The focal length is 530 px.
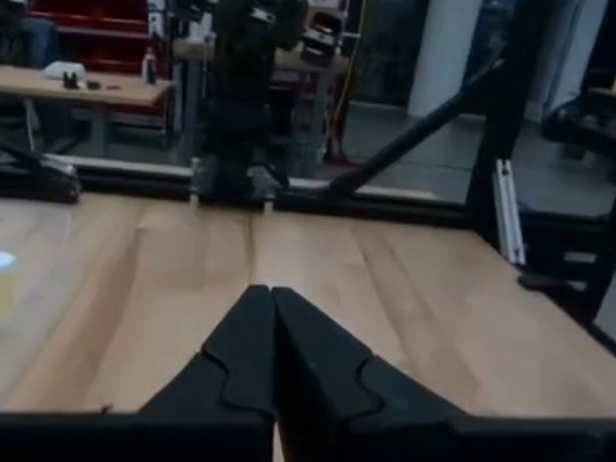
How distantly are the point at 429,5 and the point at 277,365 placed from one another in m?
5.357

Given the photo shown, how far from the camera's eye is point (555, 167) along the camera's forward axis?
4.607 meters

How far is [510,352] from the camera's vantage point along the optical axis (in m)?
0.511

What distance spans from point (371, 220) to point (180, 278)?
1.201ft

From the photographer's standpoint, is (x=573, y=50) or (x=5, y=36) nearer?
(x=5, y=36)

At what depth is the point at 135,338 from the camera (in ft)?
1.406

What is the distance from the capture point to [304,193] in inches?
32.45

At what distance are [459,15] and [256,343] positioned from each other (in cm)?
536.9

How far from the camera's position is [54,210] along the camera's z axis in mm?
672

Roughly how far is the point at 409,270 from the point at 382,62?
15.415 feet

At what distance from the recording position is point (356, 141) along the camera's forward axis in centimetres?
482.8

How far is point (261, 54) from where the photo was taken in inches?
23.41

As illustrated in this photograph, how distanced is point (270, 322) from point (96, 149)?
3.179 metres

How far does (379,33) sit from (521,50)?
4534mm

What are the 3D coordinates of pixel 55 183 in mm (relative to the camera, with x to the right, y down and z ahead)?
(-354, -67, 693)

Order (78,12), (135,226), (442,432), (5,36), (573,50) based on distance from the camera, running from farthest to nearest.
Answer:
(573,50) → (78,12) → (5,36) → (135,226) → (442,432)

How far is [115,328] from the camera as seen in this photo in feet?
1.432

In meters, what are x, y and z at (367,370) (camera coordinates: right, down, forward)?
(0.008, 0.019, 0.072)

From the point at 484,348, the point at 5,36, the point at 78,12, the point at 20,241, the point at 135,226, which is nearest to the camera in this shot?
the point at 484,348

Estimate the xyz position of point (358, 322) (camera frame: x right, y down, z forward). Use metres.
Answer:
(0.047, 0.089, 0.520)

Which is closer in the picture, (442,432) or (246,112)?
(442,432)

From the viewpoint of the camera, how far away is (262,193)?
0.791 metres
